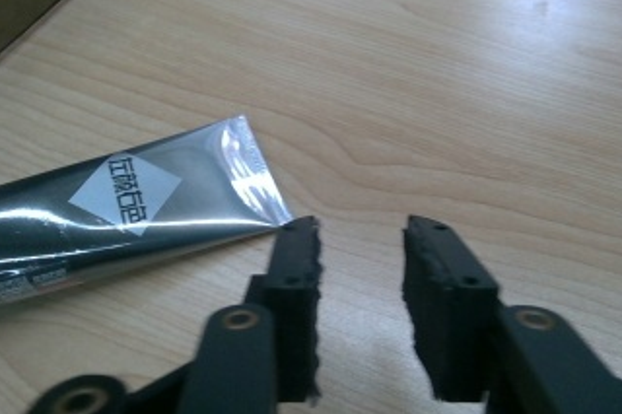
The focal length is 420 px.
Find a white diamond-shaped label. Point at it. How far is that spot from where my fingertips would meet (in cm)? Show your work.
Where the fingertips would meet: pixel (359, 251), depth ≈ 11.2 cm
White diamond-shaped label: pixel (127, 189), depth ≈ 15.8 cm
Ahead = object depth - fingertip depth = 15.8 - 11.2 = 4.6 cm
Right of the fingertips ≈ -8.3 cm
Down from the fingertips ≈ -2.1 cm
Total distance = √(ahead² + right² + down²) = √(4.6² + (-8.3)² + (-2.1)²) = 9.7 cm
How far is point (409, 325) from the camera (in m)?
0.151
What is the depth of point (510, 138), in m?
0.187
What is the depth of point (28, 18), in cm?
24.8
